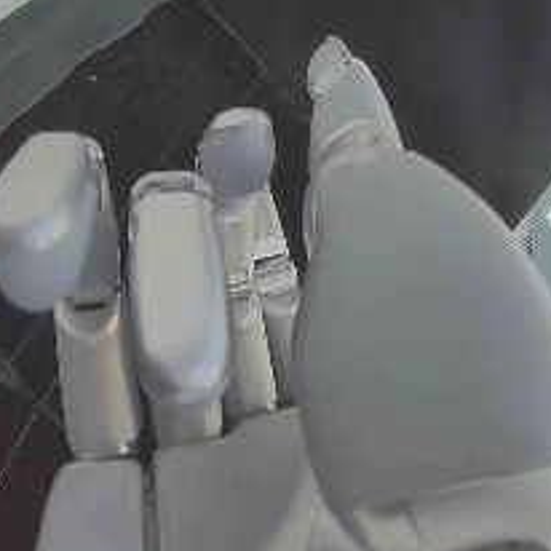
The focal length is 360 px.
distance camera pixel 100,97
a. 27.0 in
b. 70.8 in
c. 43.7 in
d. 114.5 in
a.
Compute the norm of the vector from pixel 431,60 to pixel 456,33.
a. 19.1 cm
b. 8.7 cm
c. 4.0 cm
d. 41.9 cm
b.
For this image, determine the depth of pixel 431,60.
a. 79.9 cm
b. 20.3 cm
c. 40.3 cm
a.
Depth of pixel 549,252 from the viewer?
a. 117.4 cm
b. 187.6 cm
b.
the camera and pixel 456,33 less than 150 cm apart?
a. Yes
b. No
a.
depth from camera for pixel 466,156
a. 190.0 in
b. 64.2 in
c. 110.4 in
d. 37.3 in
d.
